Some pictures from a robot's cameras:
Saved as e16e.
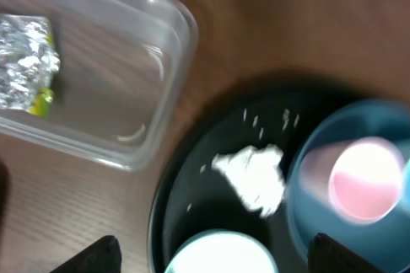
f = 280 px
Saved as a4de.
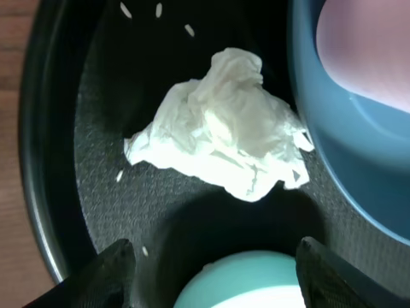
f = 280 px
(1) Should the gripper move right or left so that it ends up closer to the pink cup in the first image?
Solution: Right.
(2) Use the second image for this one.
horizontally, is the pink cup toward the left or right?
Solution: Right.
